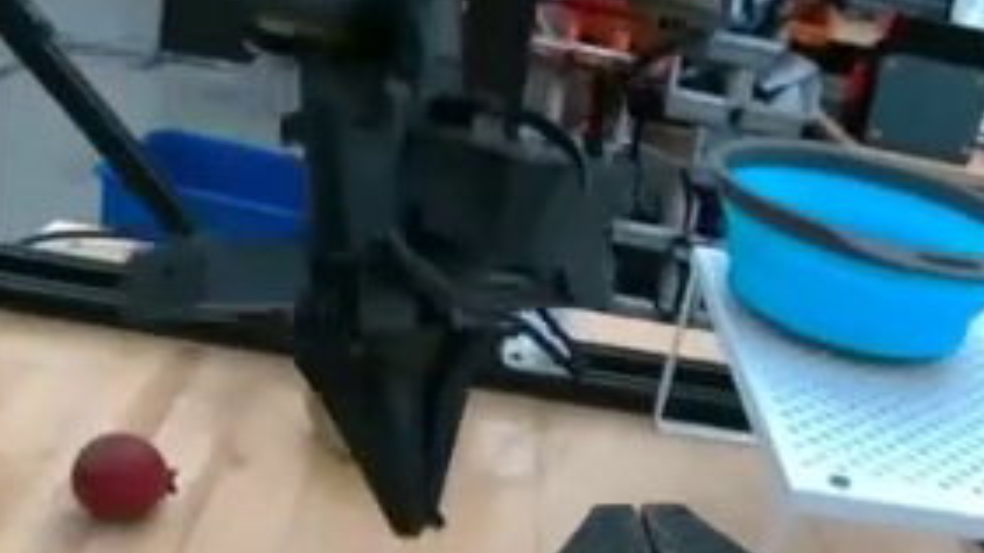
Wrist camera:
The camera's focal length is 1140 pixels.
what is distance between the blue bowl at (880, 257) and the dark red ball at (124, 477)
Report lengths in inches.
15.8 in
Give me the range from the camera to the blue bowl at (880, 257). Report lengths in inches.
22.1 in
How wide is the dark red ball at (124, 477), for grasping purposes? Report lengths in inches.
1.9 in
what depth is the dark red ball at (124, 477) at
Report lengths in inches.
23.1 in
